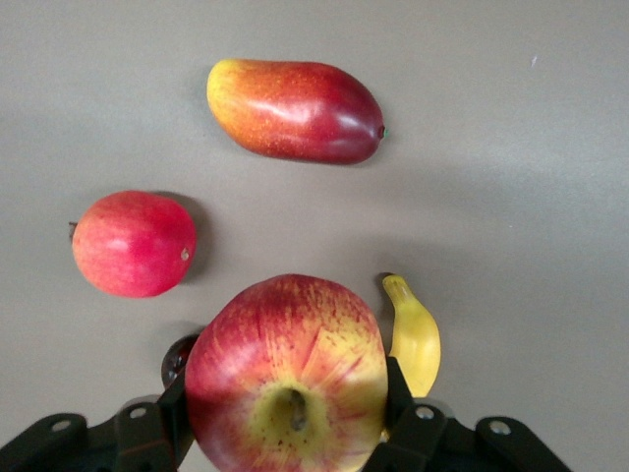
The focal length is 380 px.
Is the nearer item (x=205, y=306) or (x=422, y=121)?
(x=422, y=121)

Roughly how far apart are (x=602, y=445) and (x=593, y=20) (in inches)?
14.33

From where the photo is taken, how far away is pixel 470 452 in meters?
0.102

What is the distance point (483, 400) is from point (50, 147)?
42.2 centimetres

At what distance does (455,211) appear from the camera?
304 mm

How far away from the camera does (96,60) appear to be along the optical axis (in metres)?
0.279

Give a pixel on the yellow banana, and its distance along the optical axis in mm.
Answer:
[413, 339], 295 mm

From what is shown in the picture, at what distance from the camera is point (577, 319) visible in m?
0.323

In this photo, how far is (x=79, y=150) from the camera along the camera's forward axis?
0.966 ft

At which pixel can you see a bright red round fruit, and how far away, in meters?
[133, 244], 0.242 meters

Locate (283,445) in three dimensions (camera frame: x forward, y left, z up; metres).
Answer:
(0.120, 0.011, -0.065)

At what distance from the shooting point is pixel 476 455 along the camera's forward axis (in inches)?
3.96

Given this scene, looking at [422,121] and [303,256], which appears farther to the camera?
[303,256]

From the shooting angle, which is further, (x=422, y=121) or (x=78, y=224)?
(x=422, y=121)

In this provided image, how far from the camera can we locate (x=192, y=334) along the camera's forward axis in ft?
0.989

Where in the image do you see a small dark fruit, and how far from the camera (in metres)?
(177, 356), 0.285 metres

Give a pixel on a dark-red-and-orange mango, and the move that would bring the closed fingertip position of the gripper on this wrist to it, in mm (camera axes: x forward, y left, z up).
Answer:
(295, 111), offset (69, 3, 141)

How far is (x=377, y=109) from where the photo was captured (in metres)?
0.251

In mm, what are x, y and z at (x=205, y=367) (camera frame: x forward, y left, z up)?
(120, 35, -40)

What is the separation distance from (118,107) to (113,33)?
51 millimetres

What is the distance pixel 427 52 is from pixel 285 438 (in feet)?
0.884
